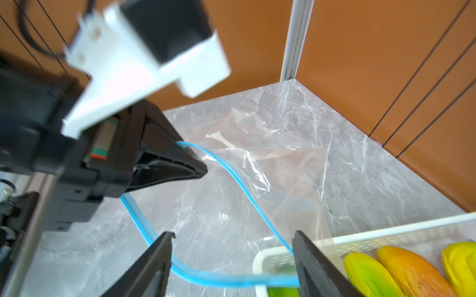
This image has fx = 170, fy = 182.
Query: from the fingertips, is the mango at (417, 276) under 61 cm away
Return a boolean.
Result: true
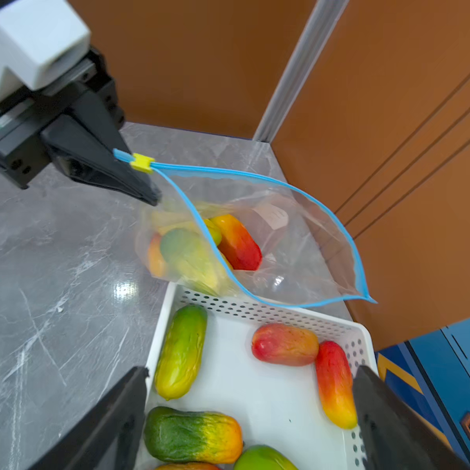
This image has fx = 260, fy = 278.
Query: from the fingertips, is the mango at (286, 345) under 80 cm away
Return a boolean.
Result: true
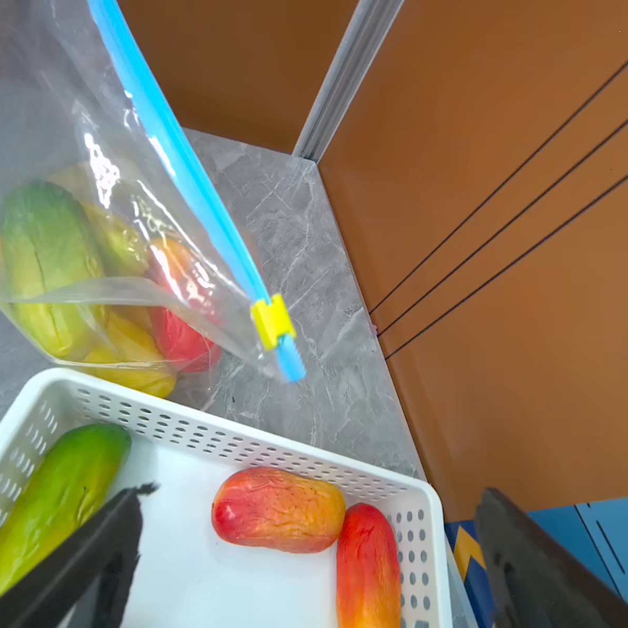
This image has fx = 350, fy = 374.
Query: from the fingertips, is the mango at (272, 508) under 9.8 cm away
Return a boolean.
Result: false
